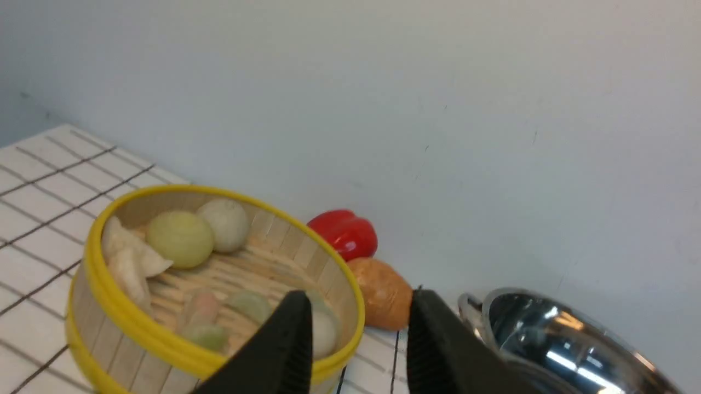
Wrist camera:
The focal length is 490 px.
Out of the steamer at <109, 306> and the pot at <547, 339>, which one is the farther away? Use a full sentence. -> Between the steamer at <109, 306> and the pot at <547, 339>, the object deeper in the scene is the pot.
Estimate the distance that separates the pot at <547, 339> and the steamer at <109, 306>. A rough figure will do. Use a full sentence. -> distance from the pot at <547, 339> to the steamer at <109, 306> is roughly 0.46 m
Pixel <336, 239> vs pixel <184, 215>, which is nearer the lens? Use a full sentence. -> Between pixel <184, 215> and pixel <336, 239>, the nearer to the camera turns out to be pixel <184, 215>.
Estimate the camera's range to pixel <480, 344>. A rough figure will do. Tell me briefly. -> In camera coordinates, pixel <480, 344> has a depth of 0.09 m.
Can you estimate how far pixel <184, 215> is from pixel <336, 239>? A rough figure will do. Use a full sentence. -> A straight line from pixel <336, 239> to pixel <184, 215> would be 0.16 m long.
